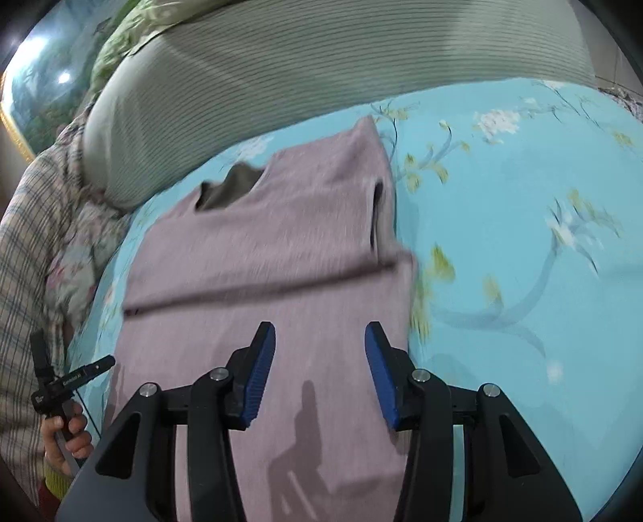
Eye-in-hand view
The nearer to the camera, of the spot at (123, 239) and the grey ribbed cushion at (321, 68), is the grey ribbed cushion at (321, 68).
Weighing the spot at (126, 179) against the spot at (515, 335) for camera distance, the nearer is the spot at (515, 335).
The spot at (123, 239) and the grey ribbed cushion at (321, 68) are 26 inches apart.
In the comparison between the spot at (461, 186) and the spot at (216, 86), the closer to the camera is the spot at (461, 186).
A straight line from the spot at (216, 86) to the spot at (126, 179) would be 15 inches long.
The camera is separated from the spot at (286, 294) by 9 inches.
